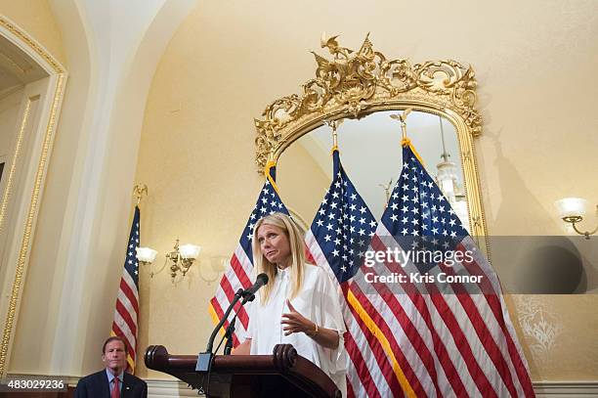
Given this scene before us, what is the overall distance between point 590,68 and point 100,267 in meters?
4.16

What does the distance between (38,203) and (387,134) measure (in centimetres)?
308

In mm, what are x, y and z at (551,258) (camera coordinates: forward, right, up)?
(3201, 1590, -375)

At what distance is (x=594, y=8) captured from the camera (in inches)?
148

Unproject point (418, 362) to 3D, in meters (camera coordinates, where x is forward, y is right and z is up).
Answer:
(2.96, 0.70, -0.95)

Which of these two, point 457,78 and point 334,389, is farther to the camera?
point 457,78

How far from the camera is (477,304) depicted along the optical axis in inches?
120

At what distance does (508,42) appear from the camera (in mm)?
3938

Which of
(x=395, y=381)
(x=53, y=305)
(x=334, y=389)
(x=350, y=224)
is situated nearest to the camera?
(x=334, y=389)

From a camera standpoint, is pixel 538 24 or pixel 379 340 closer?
pixel 379 340

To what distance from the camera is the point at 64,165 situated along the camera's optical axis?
4723 mm

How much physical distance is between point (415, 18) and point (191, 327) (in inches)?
124

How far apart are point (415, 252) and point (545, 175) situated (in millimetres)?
1043

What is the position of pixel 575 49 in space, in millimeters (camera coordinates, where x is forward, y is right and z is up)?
(3701, 2009, 1088)

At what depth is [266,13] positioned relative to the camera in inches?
197

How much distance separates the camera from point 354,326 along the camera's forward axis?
3.17 metres

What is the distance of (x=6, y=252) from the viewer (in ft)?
14.3

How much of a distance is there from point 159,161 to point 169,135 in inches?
11.2

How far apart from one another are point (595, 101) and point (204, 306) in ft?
10.6

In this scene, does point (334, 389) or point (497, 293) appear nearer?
point (334, 389)

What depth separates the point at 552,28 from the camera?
3840 millimetres

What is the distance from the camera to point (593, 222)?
3170 millimetres

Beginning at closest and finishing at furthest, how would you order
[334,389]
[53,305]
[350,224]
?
[334,389] → [350,224] → [53,305]
